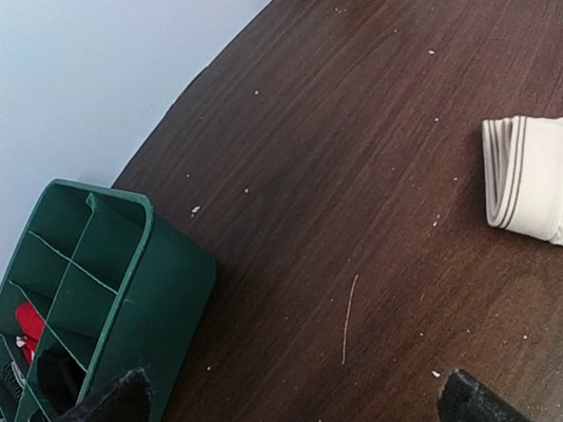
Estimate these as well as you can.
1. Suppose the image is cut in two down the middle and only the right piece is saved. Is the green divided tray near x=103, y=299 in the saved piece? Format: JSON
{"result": "no"}
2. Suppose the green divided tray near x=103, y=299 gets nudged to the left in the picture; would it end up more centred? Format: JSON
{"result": "no"}
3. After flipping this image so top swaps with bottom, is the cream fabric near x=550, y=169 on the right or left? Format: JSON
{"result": "right"}
